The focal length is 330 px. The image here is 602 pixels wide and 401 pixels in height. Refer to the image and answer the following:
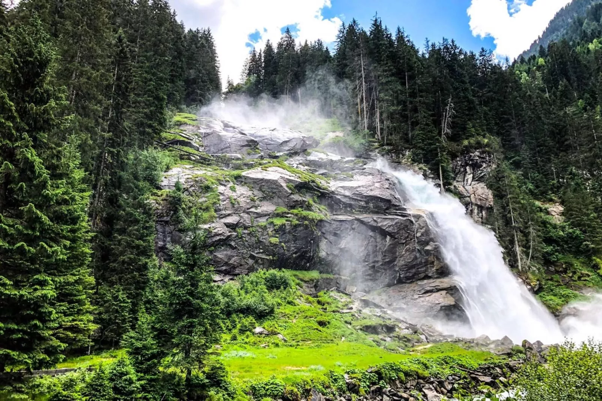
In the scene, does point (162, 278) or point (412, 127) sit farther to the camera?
point (412, 127)

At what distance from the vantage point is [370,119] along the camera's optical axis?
203 ft

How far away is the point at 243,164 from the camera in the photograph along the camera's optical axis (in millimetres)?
41156

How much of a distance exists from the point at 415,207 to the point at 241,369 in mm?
30678

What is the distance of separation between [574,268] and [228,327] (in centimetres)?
4549

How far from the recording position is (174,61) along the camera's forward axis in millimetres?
59719

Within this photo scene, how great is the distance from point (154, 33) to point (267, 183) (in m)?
34.8

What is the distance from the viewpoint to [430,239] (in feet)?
115

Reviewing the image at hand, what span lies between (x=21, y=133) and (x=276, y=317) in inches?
717

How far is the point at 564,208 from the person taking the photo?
49031 mm

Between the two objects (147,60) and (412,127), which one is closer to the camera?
(147,60)

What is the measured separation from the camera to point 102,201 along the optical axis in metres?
24.7

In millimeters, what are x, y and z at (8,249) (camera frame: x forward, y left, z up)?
(10797, 9588, -1589)

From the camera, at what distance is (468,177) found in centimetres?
5150

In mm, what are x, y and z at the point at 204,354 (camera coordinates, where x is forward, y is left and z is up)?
(12367, 3619, -5769)

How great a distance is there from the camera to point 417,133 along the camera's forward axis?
52750mm

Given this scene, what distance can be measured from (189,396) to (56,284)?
6362 mm

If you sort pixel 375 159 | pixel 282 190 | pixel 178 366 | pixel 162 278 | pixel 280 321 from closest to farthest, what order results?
pixel 178 366 → pixel 162 278 → pixel 280 321 → pixel 282 190 → pixel 375 159

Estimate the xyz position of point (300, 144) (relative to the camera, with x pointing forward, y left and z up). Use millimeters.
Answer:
(50781, 29, 8685)

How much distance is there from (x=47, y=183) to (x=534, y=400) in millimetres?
19041

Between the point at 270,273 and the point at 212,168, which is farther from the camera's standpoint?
the point at 212,168

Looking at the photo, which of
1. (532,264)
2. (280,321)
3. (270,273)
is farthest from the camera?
(532,264)

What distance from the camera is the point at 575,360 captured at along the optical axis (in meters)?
12.9
